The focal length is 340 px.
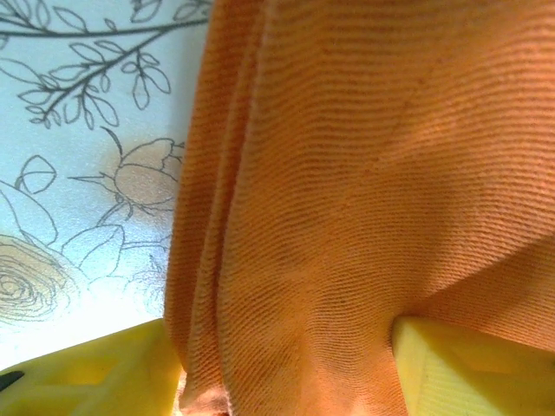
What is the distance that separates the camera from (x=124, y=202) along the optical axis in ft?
0.231

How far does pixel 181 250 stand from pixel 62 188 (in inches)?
1.07

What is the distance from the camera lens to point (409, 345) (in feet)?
0.263

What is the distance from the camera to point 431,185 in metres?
0.067

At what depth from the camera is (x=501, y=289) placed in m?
0.078

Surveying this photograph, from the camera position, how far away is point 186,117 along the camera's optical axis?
5.9 cm

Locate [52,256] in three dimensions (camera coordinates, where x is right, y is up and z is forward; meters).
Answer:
(-0.055, -0.012, 0.080)

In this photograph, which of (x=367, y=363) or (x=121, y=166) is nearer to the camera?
(x=121, y=166)

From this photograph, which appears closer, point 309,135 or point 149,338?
point 309,135

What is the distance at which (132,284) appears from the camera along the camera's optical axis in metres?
0.086

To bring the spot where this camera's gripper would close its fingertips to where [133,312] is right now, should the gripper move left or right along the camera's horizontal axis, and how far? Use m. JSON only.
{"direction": "left", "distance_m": 0.042}

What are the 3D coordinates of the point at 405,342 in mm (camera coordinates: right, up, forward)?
(31, -33, 82)

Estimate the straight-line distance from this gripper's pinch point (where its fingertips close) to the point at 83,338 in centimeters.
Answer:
6.2

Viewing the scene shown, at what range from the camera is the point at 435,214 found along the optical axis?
0.232 feet

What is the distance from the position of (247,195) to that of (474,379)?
5.2 centimetres

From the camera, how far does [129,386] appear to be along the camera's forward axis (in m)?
0.064

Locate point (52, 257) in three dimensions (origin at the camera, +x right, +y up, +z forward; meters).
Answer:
(-0.055, -0.012, 0.081)

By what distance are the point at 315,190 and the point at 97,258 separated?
2.18 inches

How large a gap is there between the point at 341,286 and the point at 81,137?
6.2 centimetres

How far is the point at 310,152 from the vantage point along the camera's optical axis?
0.060 metres

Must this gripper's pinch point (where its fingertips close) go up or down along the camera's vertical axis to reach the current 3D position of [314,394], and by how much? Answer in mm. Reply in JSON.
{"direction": "down", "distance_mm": 20}

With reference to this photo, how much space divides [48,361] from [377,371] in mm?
81

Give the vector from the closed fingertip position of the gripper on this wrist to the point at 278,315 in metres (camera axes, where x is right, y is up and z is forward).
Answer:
(-0.002, 0.010, -0.018)

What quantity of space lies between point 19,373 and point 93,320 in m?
0.031

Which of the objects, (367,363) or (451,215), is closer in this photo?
(451,215)
